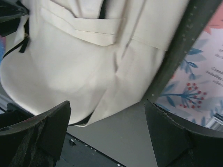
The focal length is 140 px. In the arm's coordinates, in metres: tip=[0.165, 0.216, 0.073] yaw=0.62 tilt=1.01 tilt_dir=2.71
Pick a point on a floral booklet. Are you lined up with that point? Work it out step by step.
Floral booklet: at (201, 90)
Where the gripper would land if it went straight down: (127, 98)
Offset right in the image: about 0.084 m
Offset up in the image: about 0.016 m
Image right, in the arm's axes = (cos(yaw), sin(yaw)) = (cos(0.62), sin(0.62)) = (0.814, 0.581)
Image up, in the arm's axes = (-sin(yaw), cos(yaw)) = (-0.581, 0.814)
Move = offset right * image right + offset up * image up = 0.084 * (0.814, 0.581) + 0.016 * (-0.581, 0.814) = (0.059, 0.062) m
Target = tip + move = (0.165, 0.216) + (0.059, 0.062) = (0.224, 0.278) m
Length of the move = sqrt(0.059^2 + 0.062^2) = 0.086 m
Lined up (within 0.02 m)? 0.086 >= 0.02, so no
